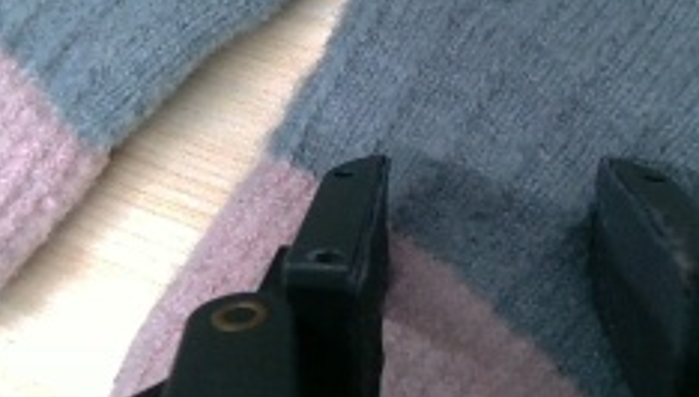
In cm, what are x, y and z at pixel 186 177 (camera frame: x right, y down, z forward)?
(-3.2, -0.4, 13.3)

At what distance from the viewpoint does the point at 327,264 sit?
0.221 feet

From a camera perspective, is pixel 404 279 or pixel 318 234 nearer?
pixel 318 234

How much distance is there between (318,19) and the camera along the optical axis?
12.8cm

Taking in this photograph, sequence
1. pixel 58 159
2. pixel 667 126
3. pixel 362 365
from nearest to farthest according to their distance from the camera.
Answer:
1. pixel 362 365
2. pixel 667 126
3. pixel 58 159

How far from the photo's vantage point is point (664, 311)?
66 millimetres

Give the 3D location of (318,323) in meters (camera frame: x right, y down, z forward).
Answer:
(-0.003, 0.013, 0.068)

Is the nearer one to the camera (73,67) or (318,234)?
(318,234)

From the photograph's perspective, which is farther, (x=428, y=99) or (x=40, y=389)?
(x=40, y=389)

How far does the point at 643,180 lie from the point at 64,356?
115mm

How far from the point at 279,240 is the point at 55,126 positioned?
2.08 inches

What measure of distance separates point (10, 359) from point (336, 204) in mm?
95

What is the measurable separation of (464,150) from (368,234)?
0.041 metres

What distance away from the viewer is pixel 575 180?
0.325 ft

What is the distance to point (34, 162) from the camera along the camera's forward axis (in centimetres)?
12.6

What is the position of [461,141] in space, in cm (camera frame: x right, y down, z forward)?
(1.9, -1.0, 10.9)

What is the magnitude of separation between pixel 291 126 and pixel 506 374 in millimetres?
56

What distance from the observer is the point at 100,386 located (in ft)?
0.439

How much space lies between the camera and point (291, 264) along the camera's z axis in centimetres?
6.8

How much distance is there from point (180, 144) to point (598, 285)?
0.086 m

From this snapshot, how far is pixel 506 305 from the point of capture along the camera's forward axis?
0.100 m

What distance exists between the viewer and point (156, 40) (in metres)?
0.124

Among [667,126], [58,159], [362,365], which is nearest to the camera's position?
[362,365]
